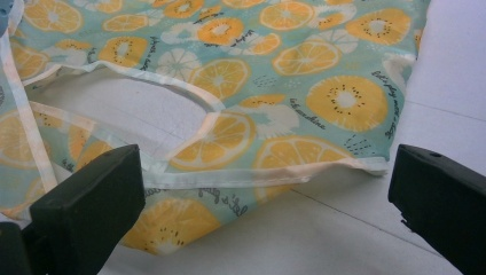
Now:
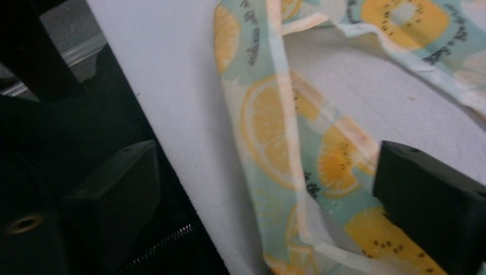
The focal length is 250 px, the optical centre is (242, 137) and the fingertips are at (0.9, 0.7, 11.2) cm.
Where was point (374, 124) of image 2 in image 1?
[113, 115]
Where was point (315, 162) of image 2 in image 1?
[67, 150]
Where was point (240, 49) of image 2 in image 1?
out of view
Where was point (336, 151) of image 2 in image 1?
[77, 138]
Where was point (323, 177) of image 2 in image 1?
[73, 156]
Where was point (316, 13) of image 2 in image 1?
[55, 65]
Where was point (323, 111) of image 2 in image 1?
[63, 118]
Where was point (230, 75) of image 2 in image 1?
out of view
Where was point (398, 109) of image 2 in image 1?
[128, 101]
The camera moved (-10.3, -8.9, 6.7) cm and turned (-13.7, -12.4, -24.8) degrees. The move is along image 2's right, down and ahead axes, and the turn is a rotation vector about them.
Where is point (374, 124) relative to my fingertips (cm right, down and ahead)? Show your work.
Same point in image 1: (113, 115)
Lens distortion: small
Without the rotation = (113, 115) rotated by (13.7, 12.4, 24.8) degrees = (201, 16)
Shift in x = 201 - 374 = -173 px
Pixels from centre = 201 - 242 = -41 px
Depth = (focal length * move right - pixels from centre * move ahead) / shift = (250 * (-10.3) - (-41) * 6.7) / (-173) = (-2575 - (-274.7)) / (-173) = -2300.3 / (-173) = 13.3 cm
Right of the camera = (x - centre x) * depth / focal length = (374 - 242) * 13.3 / 250 = 7.0 cm
Down from the camera = (y - centre y) * depth / focal length = (124 - 137) * 13.3 / 250 = -0.7 cm
From the fingertips = (right, down, depth) - fingertips = (7.0, -0.7, 13.3) - (0.9, 0.7, 11.2) = (6.1, -1.4, 2.1) cm
Between the fingers? no
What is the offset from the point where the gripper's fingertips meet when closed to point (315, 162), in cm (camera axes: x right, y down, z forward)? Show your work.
Same point in image 1: (67, 150)
Lens distortion: small
Without the rotation = (67, 150) rotated by (13.7, 12.4, 24.8) degrees = (153, 34)
Shift in x = 153 - 315 = -162 px
Pixels from centre = 153 - 242 = -89 px
Depth = (focal length * move right - pixels from centre * move ahead) / shift = (250 * (-10.3) - (-89) * 6.7) / (-162) = (-2575 - (-596.3)) / (-162) = -1978.7 / (-162) = 12.2 cm
Right of the camera = (x - centre x) * depth / focal length = (315 - 242) * 12.2 / 250 = 3.6 cm
Down from the camera = (y - centre y) * depth / focal length = (162 - 137) * 12.2 / 250 = 1.2 cm
From the fingertips = (right, down, depth) - fingertips = (3.6, 1.2, 12.2) - (0.9, 0.7, 11.2) = (2.7, 0.5, 1.0) cm
Between the fingers? maybe
